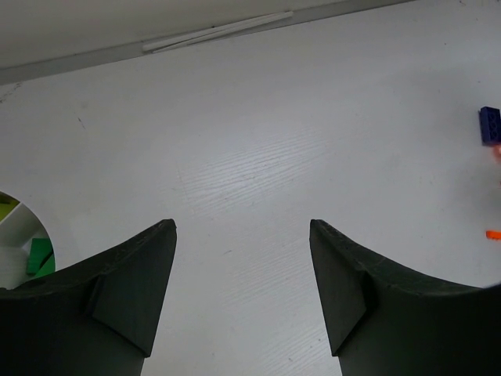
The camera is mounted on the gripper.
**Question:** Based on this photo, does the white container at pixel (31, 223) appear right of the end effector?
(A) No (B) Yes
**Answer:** (A)

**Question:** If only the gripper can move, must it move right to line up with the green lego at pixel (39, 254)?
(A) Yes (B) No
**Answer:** (B)

